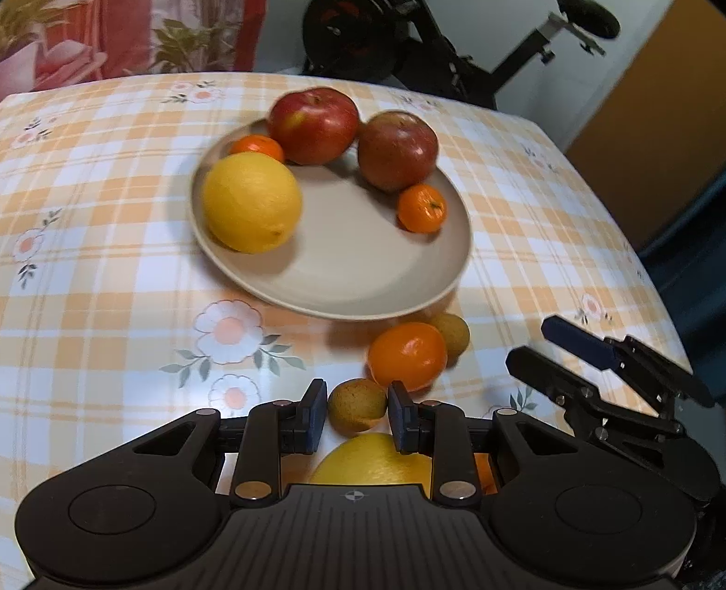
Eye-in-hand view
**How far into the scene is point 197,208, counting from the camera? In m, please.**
0.187 meters

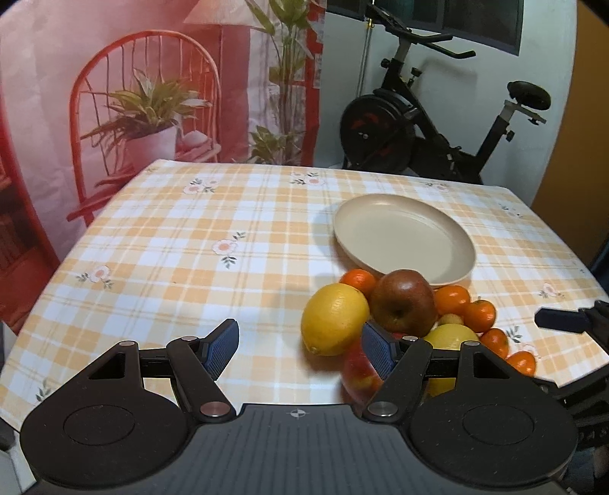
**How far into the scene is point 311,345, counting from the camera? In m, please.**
0.217 meters

